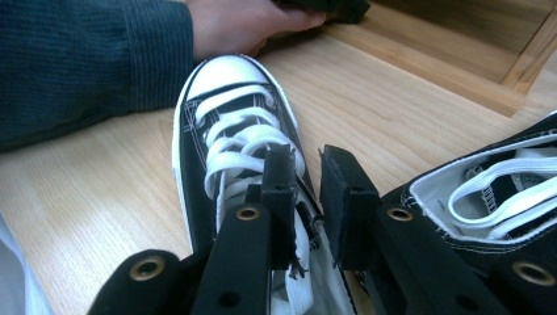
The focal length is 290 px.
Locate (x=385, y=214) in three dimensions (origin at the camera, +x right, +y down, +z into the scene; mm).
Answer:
(27, 15, 73)

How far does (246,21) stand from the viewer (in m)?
0.228

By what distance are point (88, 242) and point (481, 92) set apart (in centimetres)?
32.2

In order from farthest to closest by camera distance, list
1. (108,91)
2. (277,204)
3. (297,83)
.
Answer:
(297,83) → (108,91) → (277,204)

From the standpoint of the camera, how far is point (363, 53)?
28.7cm

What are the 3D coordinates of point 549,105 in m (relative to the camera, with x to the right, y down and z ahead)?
(0.228, -0.043, 0.239)

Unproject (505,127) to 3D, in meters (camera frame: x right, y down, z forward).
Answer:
(0.182, -0.023, 0.228)

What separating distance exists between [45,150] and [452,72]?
356mm

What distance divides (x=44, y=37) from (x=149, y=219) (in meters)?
0.130

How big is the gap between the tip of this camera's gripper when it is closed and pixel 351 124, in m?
0.139

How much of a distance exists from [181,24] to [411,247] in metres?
0.216

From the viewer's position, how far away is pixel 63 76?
18.6 cm

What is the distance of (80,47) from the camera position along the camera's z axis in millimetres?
183

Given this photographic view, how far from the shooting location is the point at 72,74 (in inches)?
7.38

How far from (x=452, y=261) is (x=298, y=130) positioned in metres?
0.184

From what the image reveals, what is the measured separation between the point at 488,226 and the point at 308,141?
0.128 m

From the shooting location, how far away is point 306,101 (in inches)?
9.94

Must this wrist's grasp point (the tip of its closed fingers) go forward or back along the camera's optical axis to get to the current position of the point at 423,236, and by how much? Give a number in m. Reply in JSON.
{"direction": "back", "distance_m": 0.049}

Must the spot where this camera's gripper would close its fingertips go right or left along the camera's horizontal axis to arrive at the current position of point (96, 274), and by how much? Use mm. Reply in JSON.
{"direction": "left", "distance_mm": 122}

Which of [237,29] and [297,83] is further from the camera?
[297,83]

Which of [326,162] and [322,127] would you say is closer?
[326,162]

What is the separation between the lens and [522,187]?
159 mm

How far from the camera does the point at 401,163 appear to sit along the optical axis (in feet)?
0.699

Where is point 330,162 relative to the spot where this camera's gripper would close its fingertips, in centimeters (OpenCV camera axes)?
(0.9, -0.5, -1.7)

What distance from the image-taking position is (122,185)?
21.2 cm

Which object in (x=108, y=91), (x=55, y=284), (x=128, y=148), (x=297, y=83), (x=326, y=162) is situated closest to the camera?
(x=326, y=162)

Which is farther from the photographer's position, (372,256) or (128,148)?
(128,148)
